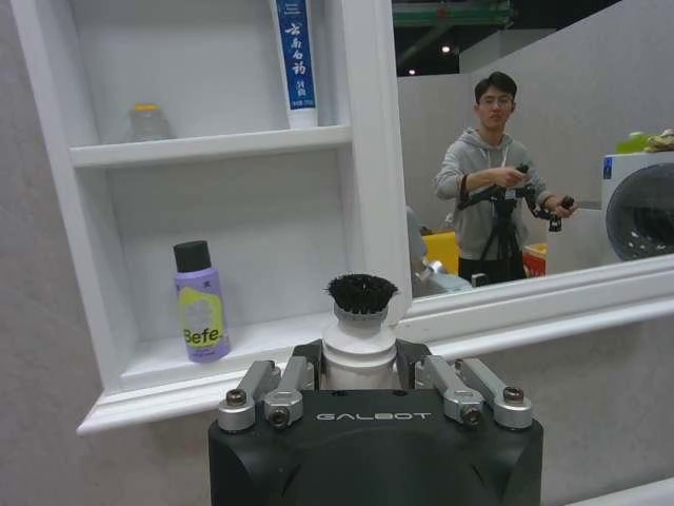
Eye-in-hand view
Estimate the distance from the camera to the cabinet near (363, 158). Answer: Around 377 millimetres.
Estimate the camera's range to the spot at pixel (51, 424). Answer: That's 451 millimetres.
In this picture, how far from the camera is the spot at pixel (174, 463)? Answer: About 480 millimetres.
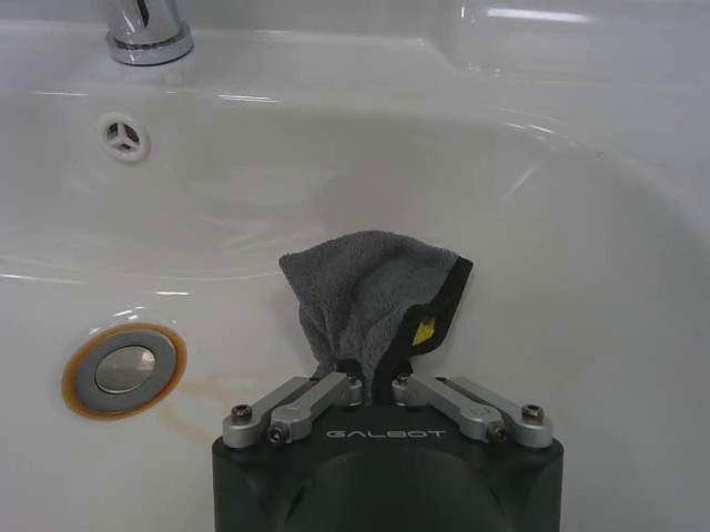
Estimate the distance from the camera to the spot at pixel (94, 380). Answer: Around 251 millimetres.
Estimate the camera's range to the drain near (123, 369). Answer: That's 256 millimetres.
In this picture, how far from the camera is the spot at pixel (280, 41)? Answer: About 275 millimetres.
